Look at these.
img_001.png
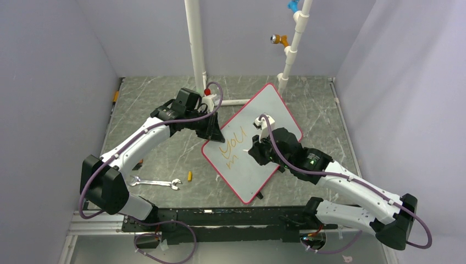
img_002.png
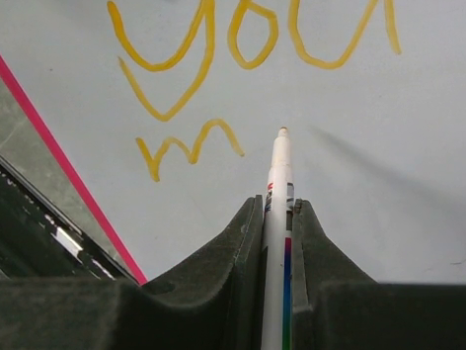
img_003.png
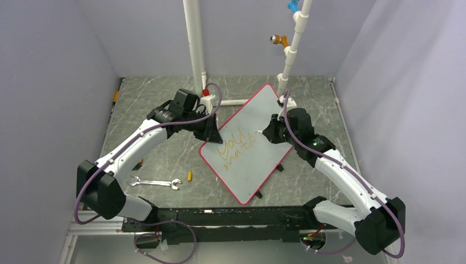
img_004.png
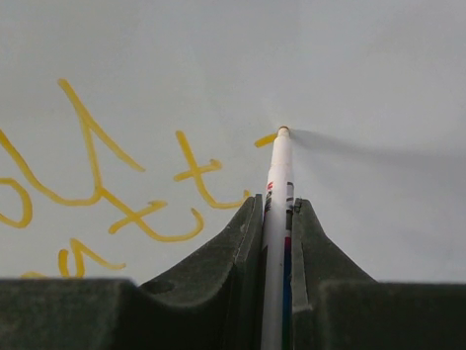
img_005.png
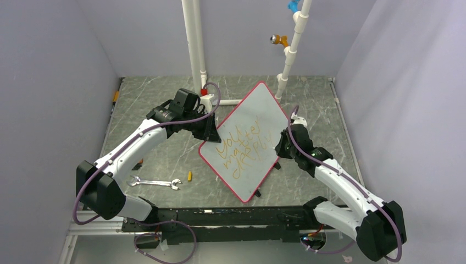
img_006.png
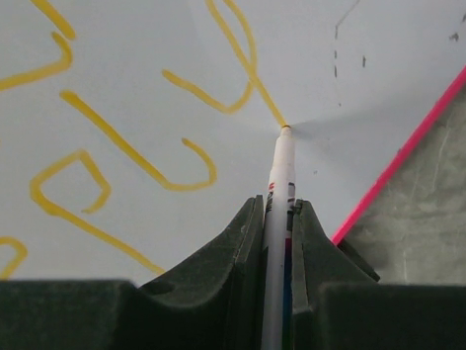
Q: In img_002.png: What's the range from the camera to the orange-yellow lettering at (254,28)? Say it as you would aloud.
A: Eighteen centimetres.
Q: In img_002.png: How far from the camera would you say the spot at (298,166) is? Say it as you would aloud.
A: Twenty-two centimetres.
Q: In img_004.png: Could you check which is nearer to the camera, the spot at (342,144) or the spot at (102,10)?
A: The spot at (102,10).
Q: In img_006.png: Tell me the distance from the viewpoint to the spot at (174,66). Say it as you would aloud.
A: Sixteen centimetres.
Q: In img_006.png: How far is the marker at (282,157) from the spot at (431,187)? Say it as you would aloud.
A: Eleven centimetres.
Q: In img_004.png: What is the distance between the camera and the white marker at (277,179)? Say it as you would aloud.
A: Fifteen centimetres.
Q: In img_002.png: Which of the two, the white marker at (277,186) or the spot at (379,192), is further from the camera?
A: The spot at (379,192).
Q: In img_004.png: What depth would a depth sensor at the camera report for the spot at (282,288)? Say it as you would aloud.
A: Eleven centimetres.
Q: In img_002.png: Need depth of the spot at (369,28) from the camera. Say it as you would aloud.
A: Eighteen centimetres.
